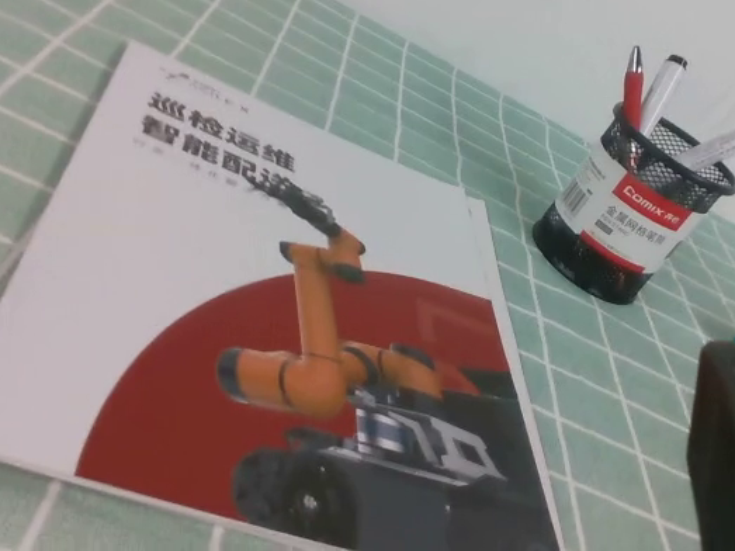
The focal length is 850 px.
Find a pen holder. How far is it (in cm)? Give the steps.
Position in the image: (633, 203)
Opposite edges: (582, 166), (674, 247)
Apparent size = √((674 − 582)² + (247 − 166)²) = 123 px
Physical size ≈ 7.5 cm
Depth = focal length × physical size ÷ apparent size = 850 × 7.5 ÷ 123 = 51.8 cm
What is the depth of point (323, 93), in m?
0.559
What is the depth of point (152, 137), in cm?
40.7
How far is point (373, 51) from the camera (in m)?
0.679
